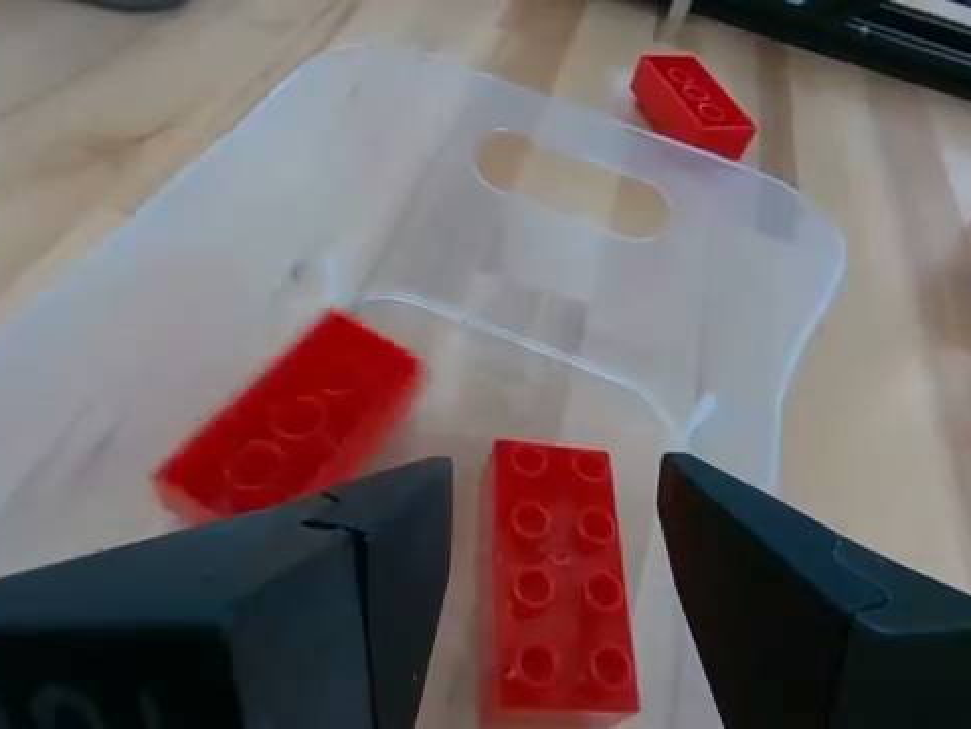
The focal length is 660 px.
Q1. What's the approach-axis offset to the red block seen at column 690, row 112 from the fingertips?
[1] 232 millimetres
[2] 807 millimetres
[3] 124 millimetres
[4] 433 millimetres
A1. 1

Q2. Does aligning the hand with the red block seen at column 690, row 112 involve moving right?
[1] Yes
[2] No
A2. 1

Q3. What's the vertical misalignment between the gripper heading and the red block seen at column 690, row 112, seen in the wrist cam?
[1] up: 65 millimetres
[2] down: 65 millimetres
A3. 1

